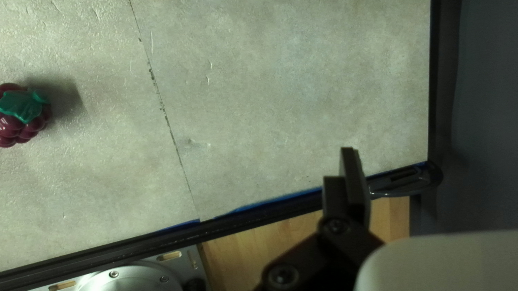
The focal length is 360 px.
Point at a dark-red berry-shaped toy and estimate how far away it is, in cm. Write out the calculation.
Location: (18, 104)
Opposite edges: (18, 84), (18, 143)
Apparent span = 143 - 84 = 59 px
Physical span ≈ 5.1 cm
Depth = focal length * physical span / apparent span = 360 * 5.1 / 59 = 31.1 cm
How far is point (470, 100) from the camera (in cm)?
47.6
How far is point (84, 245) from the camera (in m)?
0.404
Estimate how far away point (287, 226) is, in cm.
47.4
